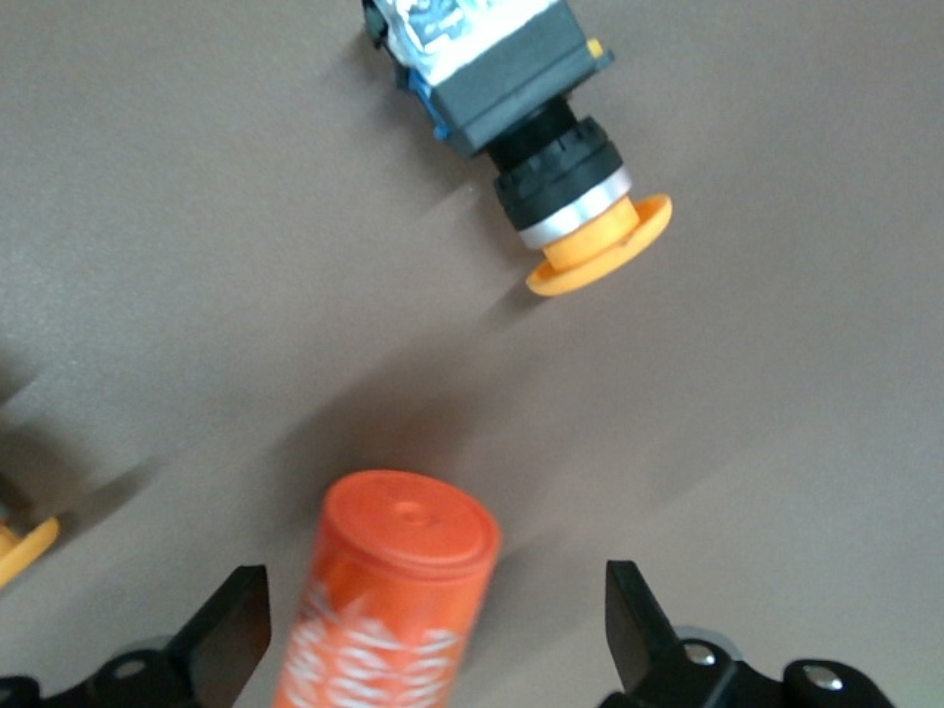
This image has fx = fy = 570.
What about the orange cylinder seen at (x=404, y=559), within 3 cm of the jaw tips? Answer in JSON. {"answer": false}
